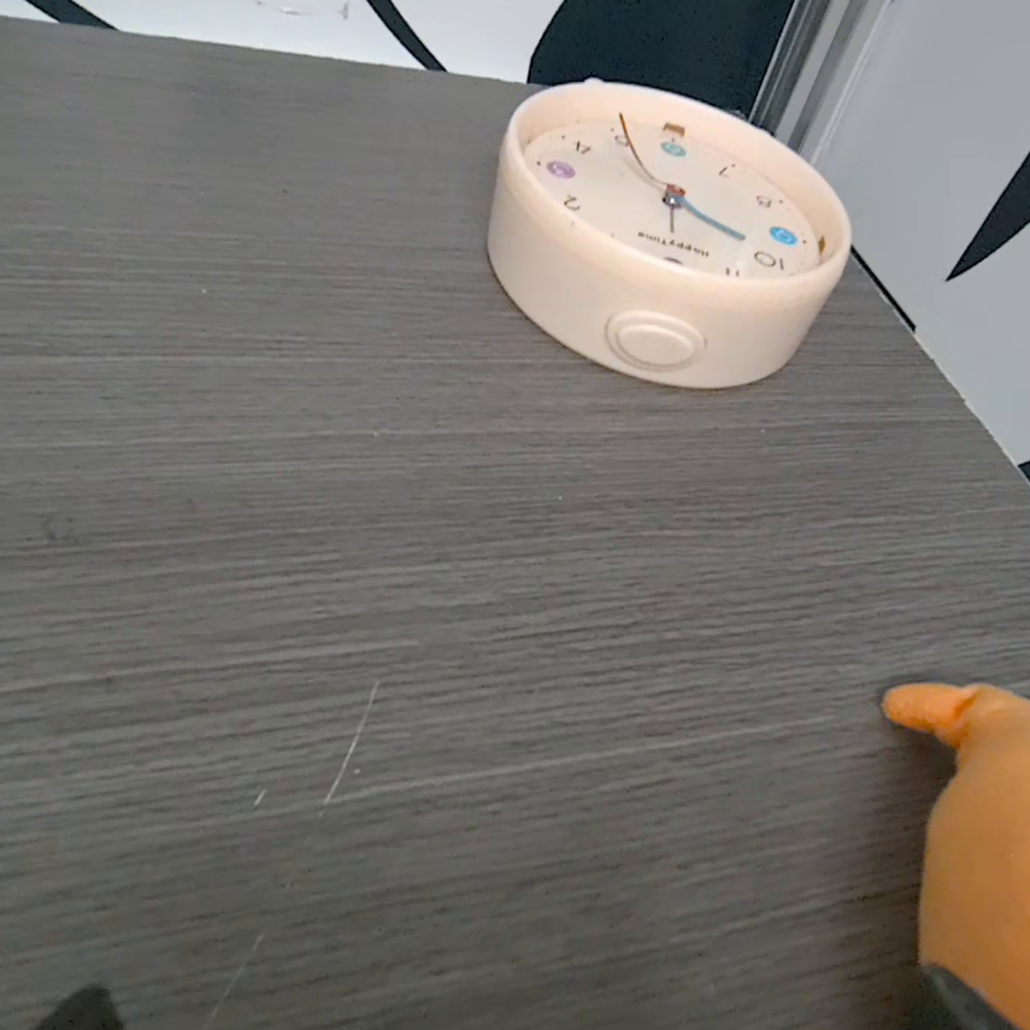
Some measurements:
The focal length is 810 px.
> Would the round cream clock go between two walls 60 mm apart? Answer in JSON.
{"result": false}
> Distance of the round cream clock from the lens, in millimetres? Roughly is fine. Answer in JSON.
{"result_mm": 273}
